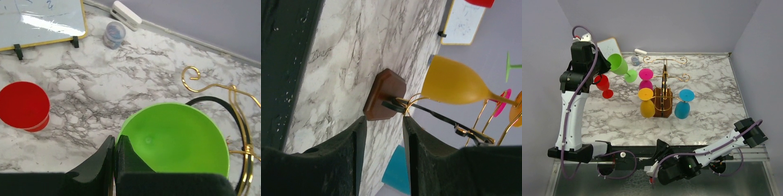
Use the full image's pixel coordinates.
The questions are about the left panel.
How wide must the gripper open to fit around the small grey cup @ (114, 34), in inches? Roughly 2.2 in
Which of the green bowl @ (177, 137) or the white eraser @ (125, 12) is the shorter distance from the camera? The green bowl
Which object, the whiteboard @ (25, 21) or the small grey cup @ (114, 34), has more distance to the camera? The small grey cup
